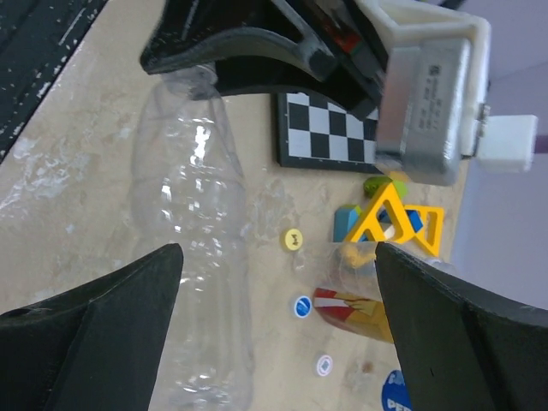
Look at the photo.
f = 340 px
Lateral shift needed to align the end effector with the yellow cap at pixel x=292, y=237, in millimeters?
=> right 17 mm
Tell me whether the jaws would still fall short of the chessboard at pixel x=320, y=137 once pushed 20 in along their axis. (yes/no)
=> no
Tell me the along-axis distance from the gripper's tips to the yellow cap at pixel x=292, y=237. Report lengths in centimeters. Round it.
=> around 18 cm
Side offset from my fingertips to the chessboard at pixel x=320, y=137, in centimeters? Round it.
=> right 6 cm
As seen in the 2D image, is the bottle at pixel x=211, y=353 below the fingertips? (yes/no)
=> yes
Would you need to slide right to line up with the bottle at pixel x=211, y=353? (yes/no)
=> no
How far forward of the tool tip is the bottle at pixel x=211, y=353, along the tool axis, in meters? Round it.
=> around 0.04 m
